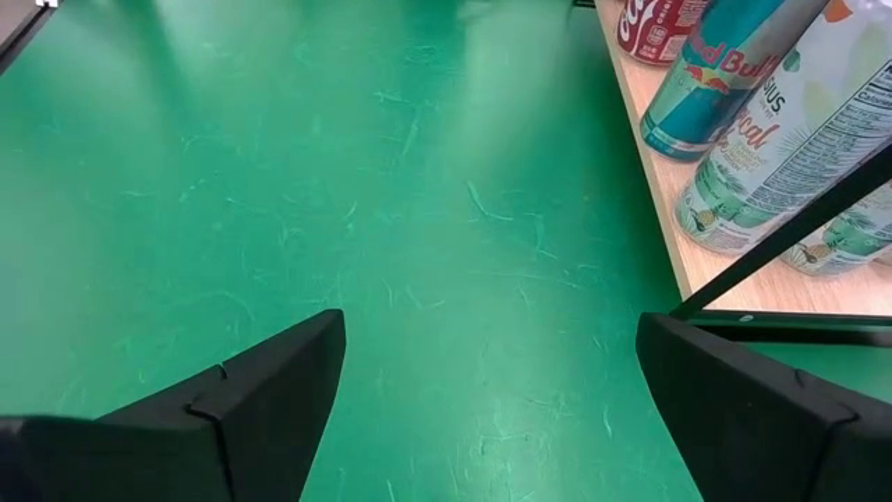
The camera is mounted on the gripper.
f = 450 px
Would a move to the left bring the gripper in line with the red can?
no

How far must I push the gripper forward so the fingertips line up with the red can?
roughly 30.4 centimetres

